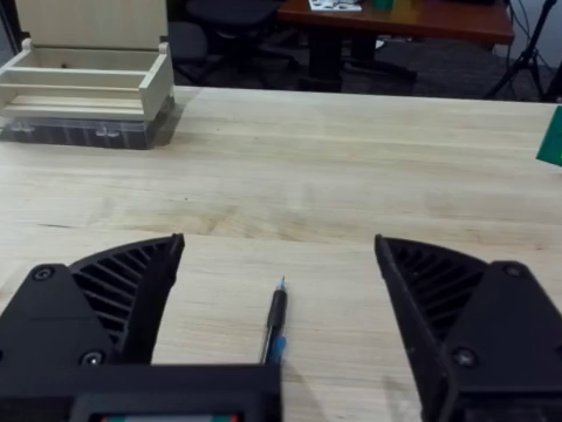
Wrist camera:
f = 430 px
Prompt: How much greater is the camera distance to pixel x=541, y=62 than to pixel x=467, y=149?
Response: Roughly 76.7 in farther from the camera.

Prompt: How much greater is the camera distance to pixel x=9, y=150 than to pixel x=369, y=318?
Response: Roughly 6.4 in farther from the camera.

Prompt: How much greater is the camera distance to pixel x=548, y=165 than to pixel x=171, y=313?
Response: Roughly 6.5 in farther from the camera.

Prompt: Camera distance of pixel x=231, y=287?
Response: It's roughly 14.1 in from the lens.

